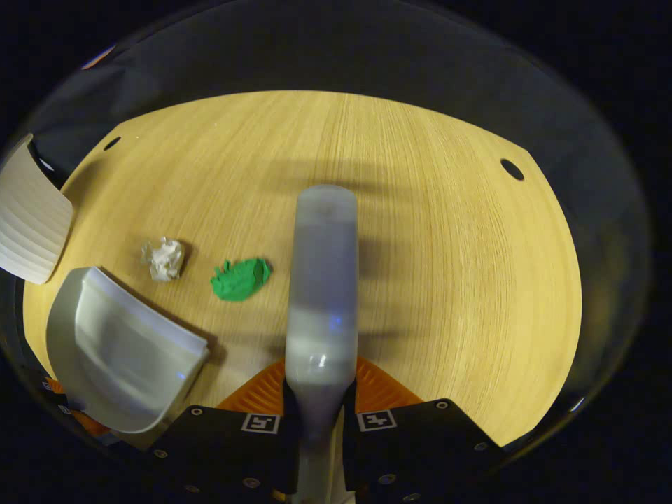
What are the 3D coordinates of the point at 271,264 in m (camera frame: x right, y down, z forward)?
(-0.053, 0.012, 0.179)

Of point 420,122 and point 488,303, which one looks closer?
point 488,303

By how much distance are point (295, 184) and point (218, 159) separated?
11.5 cm

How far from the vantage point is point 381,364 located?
15.3cm

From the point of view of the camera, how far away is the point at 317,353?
98 millimetres

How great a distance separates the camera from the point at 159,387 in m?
0.118

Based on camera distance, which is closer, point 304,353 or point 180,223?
point 304,353

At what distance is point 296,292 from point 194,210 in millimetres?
167

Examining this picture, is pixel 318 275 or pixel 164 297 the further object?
pixel 164 297

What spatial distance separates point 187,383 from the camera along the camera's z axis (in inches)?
4.74

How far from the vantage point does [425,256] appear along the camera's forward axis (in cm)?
19.3

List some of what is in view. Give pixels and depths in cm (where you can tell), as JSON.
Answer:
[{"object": "bin", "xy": [25, 213]}, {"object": "small grey broom", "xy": [324, 280], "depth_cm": 11.0}, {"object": "white paper ball", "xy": [163, 258], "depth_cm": 15.4}, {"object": "dustpan", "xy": [120, 350]}]

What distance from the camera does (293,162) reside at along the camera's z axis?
22.8cm

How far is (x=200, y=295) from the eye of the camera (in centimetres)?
16.2

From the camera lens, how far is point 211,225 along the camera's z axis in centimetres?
18.9

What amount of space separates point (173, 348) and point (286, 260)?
137mm

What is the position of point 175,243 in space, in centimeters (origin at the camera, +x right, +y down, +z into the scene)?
(-14.2, -1.0, 16.2)

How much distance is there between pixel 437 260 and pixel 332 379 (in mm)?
150
